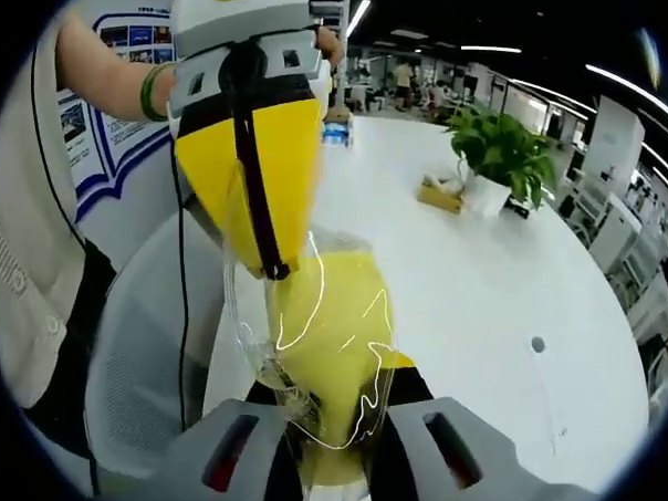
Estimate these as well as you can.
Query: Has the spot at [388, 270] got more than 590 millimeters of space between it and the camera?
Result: No
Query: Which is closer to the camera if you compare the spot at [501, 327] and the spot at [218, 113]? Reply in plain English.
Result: The spot at [218, 113].
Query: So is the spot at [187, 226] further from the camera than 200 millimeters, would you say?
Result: Yes
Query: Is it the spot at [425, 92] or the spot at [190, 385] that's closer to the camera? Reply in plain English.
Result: the spot at [190, 385]
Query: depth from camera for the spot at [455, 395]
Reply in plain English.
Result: That's 272 millimeters.
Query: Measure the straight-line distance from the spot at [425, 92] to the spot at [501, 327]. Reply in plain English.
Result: They're about 6044 millimeters apart.
